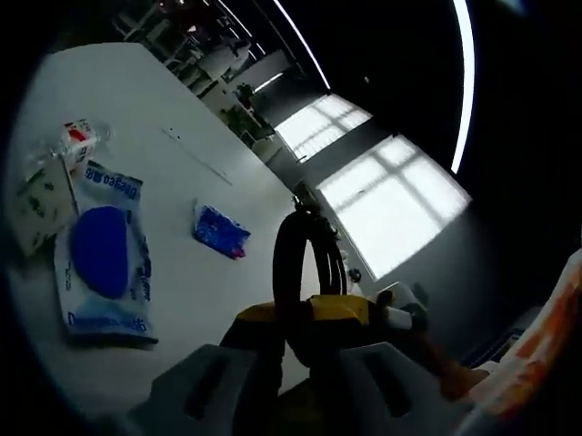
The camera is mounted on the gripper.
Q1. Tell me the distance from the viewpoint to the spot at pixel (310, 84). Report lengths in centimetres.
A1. Approximately 485.0 centimetres.

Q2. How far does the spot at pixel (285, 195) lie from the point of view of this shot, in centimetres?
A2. About 123.7 centimetres from the camera.

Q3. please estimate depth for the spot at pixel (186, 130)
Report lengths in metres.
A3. The spot at pixel (186, 130) sits about 0.485 metres away.

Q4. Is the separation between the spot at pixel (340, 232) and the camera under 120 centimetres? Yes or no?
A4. No

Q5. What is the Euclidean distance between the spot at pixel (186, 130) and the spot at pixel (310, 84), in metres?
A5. 5.788 metres

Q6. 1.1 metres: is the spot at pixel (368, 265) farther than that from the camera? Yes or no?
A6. Yes

